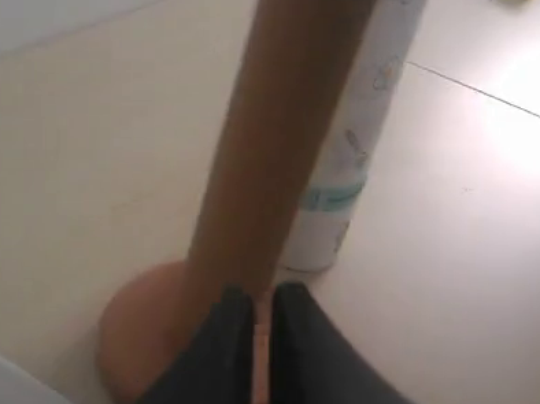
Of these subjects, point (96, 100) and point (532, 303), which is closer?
point (532, 303)

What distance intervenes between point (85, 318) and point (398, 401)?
0.388 metres

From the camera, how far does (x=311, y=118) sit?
30.3 cm

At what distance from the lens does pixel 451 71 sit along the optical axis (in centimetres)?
86.8

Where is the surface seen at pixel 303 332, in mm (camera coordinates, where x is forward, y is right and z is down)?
(97, 5, 19)

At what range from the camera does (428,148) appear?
2.299 feet

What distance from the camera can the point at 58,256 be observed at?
479mm

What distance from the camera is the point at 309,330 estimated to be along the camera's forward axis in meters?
0.098

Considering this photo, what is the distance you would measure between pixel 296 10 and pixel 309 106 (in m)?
0.044

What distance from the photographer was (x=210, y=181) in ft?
1.158

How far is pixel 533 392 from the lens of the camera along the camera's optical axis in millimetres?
462

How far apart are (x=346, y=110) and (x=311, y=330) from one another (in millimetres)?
345

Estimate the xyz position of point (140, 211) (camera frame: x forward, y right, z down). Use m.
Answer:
(0.535, -0.103, 0.008)

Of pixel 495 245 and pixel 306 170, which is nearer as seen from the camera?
pixel 306 170

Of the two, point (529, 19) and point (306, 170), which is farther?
point (529, 19)

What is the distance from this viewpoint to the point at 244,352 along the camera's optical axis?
3.58 inches

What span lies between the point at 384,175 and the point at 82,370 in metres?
0.347

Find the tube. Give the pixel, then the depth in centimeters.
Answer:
[278,132], 30.5 centimeters
